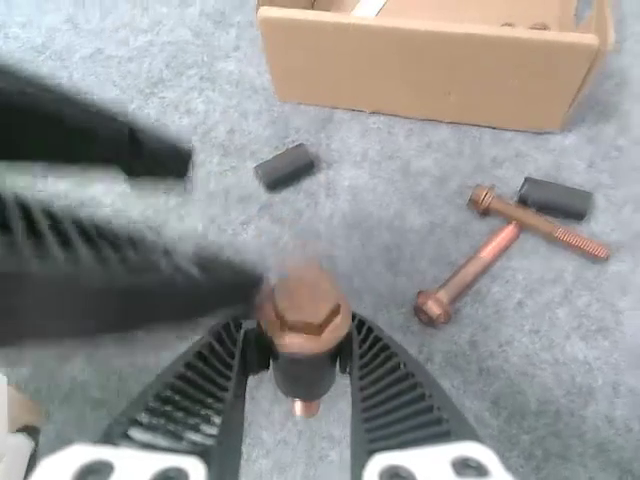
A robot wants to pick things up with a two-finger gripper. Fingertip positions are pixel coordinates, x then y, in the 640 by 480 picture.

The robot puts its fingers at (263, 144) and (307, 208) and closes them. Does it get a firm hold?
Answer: Yes

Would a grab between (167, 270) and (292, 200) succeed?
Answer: No

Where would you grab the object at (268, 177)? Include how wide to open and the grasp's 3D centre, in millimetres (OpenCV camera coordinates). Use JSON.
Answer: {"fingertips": [[271, 154], [302, 195]], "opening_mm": 39, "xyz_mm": [-27, -42, 282]}

